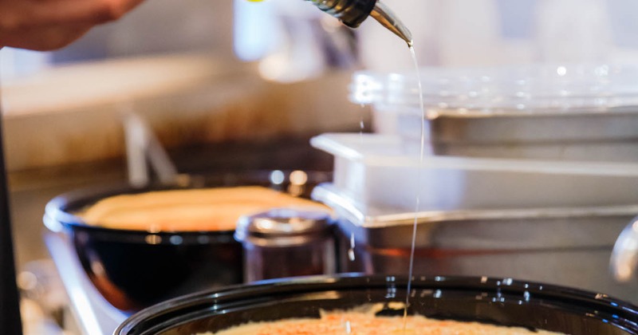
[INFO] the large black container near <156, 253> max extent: 20.3 centimeters
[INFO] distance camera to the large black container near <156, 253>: 101.8 centimeters
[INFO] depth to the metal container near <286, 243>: 95.8 centimeters
